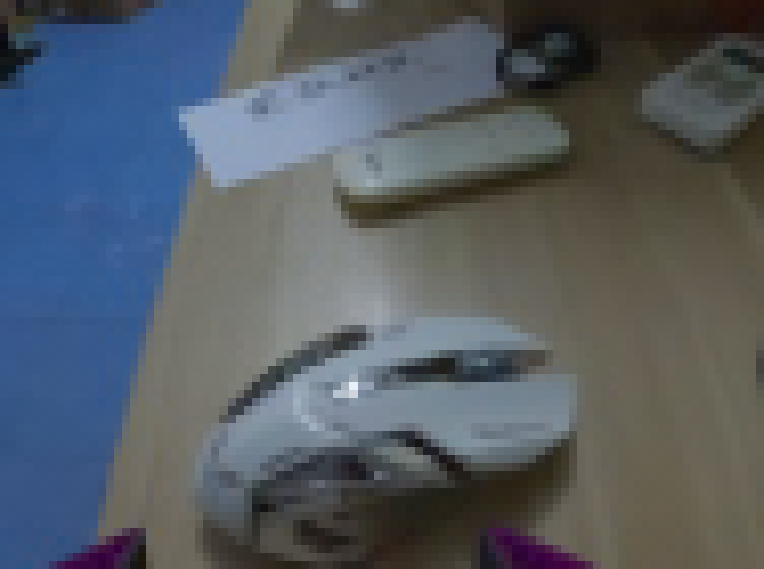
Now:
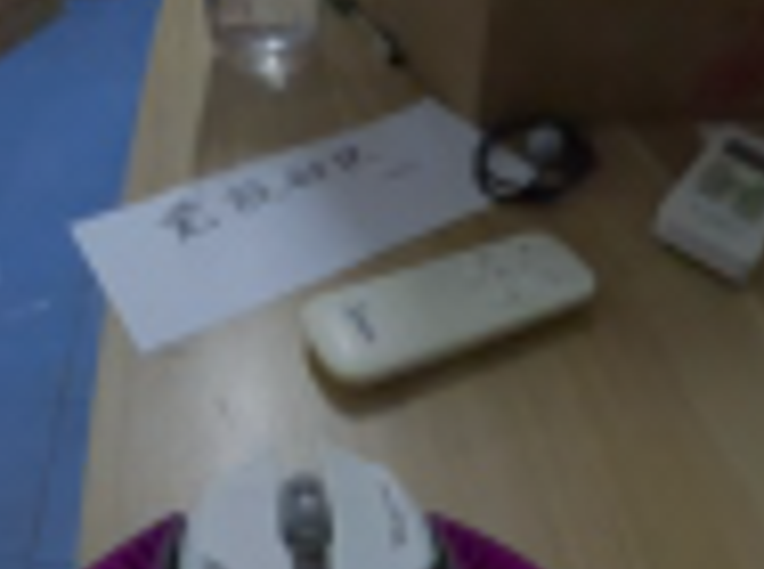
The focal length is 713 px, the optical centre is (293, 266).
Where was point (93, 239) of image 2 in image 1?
[194, 122]
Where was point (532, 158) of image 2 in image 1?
[543, 57]
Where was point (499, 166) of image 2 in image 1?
[515, 63]
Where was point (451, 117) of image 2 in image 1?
[485, 30]
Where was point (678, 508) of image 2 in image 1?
[611, 306]
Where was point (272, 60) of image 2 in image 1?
out of view
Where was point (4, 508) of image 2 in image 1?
hidden
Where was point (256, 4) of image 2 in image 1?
out of view
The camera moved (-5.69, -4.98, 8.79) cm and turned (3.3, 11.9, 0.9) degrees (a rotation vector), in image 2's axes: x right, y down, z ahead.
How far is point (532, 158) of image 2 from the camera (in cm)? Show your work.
Same point in image 1: (543, 57)
Lens distortion: too large to triangulate
Estimated depth ≈ 34.3 cm
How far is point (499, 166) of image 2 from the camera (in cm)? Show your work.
Same point in image 1: (515, 63)
Lens distortion: too large to triangulate
Estimated depth ≈ 34.7 cm
